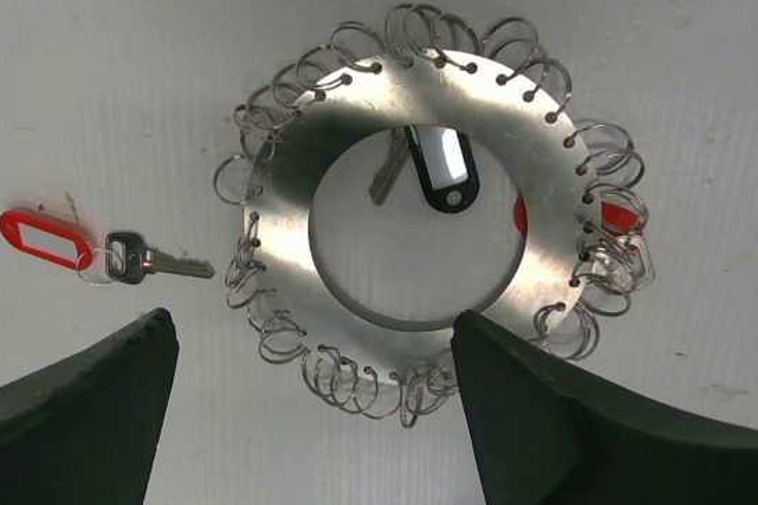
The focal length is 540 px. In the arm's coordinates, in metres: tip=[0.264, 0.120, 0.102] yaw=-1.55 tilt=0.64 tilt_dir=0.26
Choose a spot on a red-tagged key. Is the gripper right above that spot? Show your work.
Red-tagged key: at (57, 240)
Going straight down, the gripper lands at: (351, 247)
Gap right in the picture ≈ -0.140 m
Gap up in the picture ≈ -0.002 m
Picture right, in the arm's axes = (cos(yaw), sin(yaw)) = (cos(-1.55), sin(-1.55)) = (0.021, -1.000)
Picture up, in the arm's axes = (-sin(yaw), cos(yaw)) = (1.000, 0.021)
Move = gap right × picture right + gap up × picture up = -0.140 × (0.021, -1.000) + (-0.002) × (1.000, 0.021) = (-0.005, 0.140) m
New position = tip + move = (0.264, 0.120) + (-0.005, 0.140) = (0.259, 0.260) m
Distance to move = √((-0.005)² + 0.140²) = 0.140 m
Lined up (within 0.02 m)? 0.140 ≥ 0.02, so no
